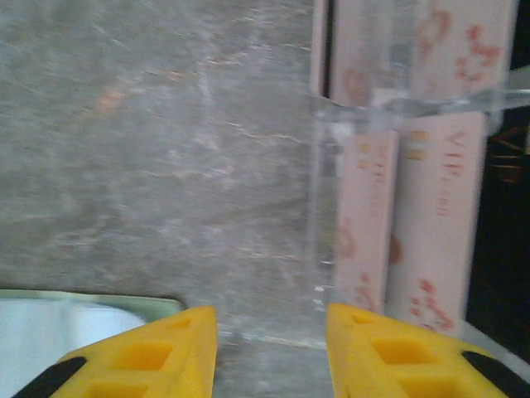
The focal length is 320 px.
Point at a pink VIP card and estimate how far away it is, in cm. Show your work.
Position in the image: (440, 161)
Edge pixels: (394, 215), (475, 225)
Span in pixels = √((475 - 394)² + (225 - 215)²) = 82 px
True span ≈ 3.1 cm
Distance from the camera = focal length · true span / span in pixels = 320 · 3.1 / 82 = 12.1 cm
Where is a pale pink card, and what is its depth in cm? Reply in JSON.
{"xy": [464, 35], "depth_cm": 11.3}
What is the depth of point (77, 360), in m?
0.063
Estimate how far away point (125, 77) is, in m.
0.191
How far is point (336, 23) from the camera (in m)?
0.138
